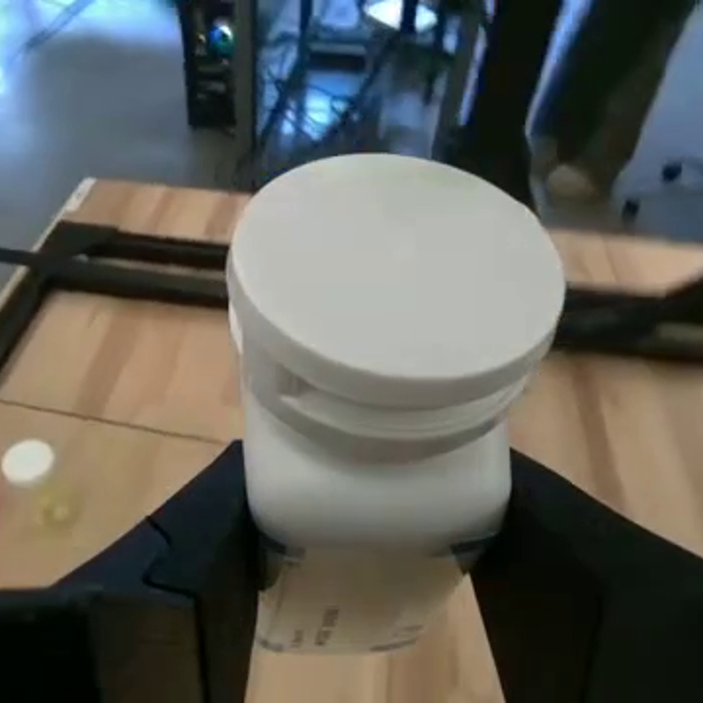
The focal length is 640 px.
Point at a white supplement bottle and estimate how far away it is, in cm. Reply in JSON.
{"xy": [397, 274], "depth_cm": 6.9}
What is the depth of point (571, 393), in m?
0.528
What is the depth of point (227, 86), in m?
2.419
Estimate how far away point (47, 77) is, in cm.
284.1
